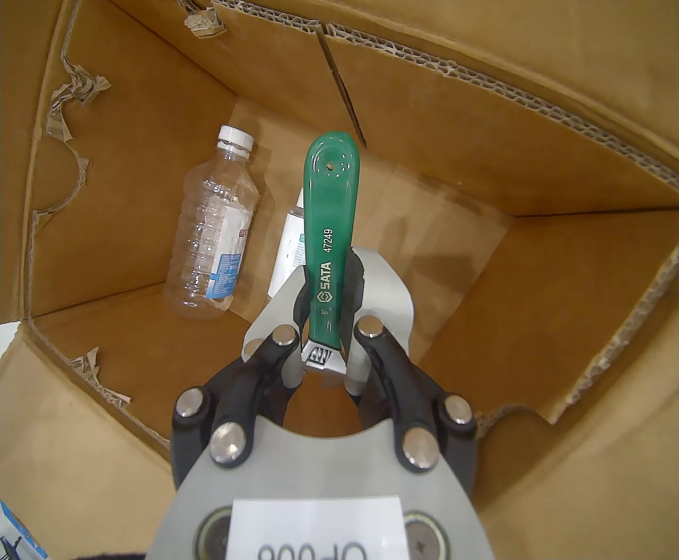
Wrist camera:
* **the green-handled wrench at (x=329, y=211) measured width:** 20 mm
